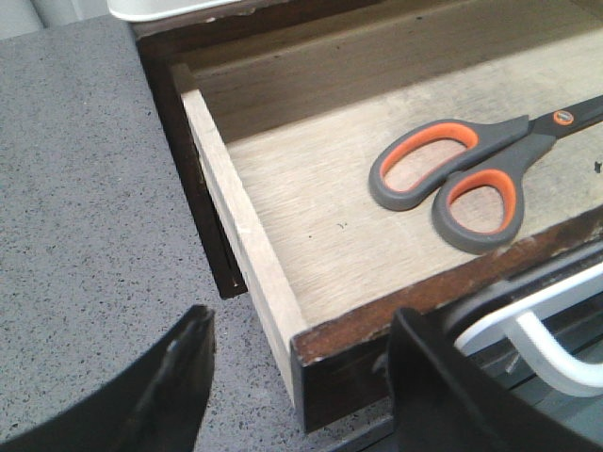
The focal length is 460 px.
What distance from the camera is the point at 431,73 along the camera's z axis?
308mm

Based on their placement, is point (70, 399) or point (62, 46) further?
point (62, 46)

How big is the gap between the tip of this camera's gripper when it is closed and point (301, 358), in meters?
0.009

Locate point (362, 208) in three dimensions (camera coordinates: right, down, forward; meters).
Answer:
(0.031, 0.001, 0.242)

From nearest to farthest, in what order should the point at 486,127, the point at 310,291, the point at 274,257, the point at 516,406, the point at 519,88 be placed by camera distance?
1. the point at 516,406
2. the point at 274,257
3. the point at 310,291
4. the point at 486,127
5. the point at 519,88

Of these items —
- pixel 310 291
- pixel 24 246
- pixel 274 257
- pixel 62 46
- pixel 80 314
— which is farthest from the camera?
pixel 62 46

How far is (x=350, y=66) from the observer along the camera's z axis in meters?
0.313

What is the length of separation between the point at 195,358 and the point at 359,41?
0.939ft

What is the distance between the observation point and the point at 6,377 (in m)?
0.317

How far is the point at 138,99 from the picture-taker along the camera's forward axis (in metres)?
0.517

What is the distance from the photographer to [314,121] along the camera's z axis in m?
0.280

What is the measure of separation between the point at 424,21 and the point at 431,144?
129mm

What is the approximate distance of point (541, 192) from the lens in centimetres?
24.9

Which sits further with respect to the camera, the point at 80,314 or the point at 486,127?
the point at 80,314

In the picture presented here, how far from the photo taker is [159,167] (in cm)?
44.6

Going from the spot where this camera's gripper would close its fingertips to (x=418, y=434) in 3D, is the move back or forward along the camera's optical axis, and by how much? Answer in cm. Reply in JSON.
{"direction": "back", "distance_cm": 2.5}

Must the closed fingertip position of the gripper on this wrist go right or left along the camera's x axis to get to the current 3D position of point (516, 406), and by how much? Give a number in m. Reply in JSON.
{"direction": "right", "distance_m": 0.034}

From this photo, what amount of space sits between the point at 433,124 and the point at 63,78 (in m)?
0.465

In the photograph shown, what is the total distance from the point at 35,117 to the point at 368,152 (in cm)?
40.6

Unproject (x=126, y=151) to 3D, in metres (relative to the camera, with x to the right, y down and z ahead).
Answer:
(-0.174, -0.056, 0.462)

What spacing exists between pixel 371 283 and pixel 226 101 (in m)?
0.149

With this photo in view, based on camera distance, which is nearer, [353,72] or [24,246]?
[353,72]

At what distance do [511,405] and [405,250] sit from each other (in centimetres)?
15.6

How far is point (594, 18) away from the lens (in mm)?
345

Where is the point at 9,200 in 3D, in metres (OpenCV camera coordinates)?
(-0.264, -0.007, 0.424)

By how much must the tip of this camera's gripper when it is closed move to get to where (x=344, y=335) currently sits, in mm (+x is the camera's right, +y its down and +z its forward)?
(12, 2, 9)

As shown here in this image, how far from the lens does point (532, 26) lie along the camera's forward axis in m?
0.339
